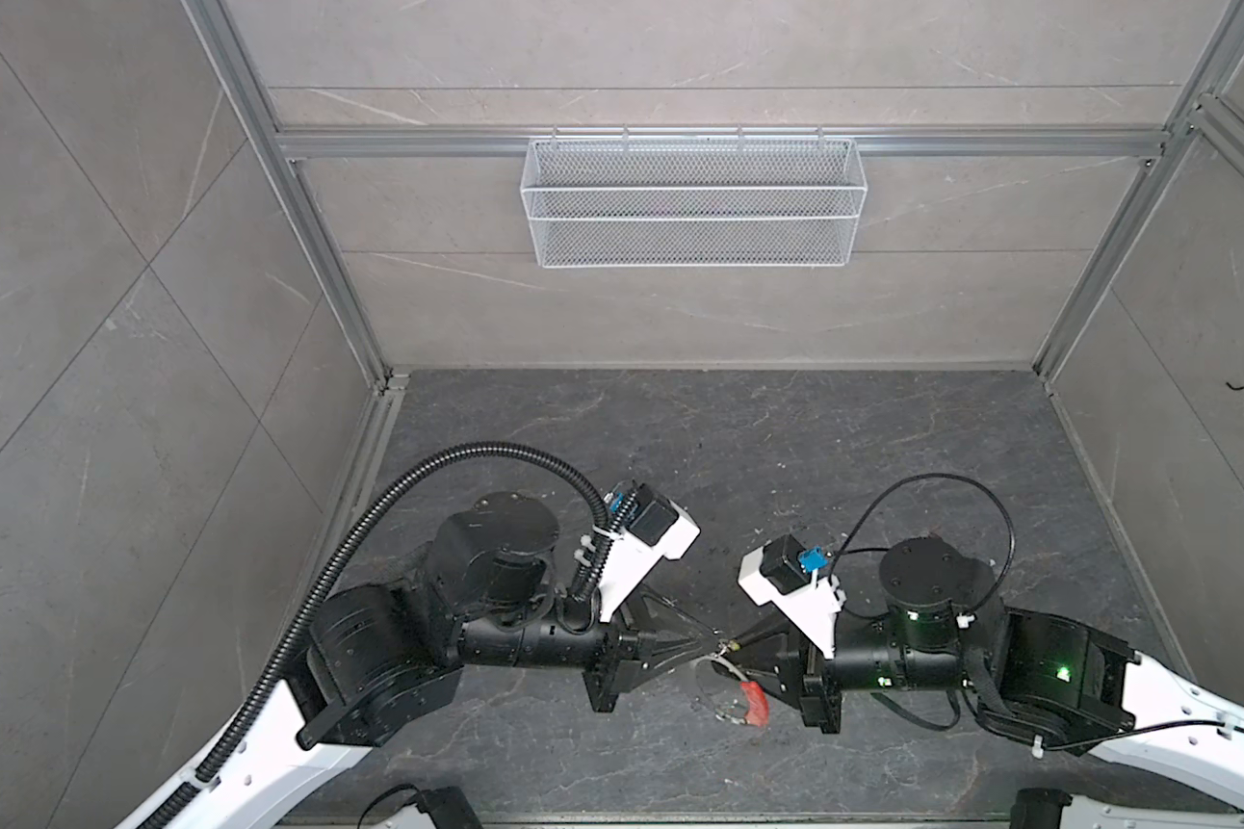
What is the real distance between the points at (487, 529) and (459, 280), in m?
0.80
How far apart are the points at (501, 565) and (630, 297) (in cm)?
80.0
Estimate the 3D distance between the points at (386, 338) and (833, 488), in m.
0.80
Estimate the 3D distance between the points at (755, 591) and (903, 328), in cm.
82.5
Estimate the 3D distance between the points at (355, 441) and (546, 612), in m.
0.87
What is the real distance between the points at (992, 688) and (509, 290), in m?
0.91
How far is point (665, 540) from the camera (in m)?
0.48
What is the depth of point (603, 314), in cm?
118.2
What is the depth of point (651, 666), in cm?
51.9
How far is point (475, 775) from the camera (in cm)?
81.8
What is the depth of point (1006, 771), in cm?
82.3
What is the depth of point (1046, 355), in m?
1.24
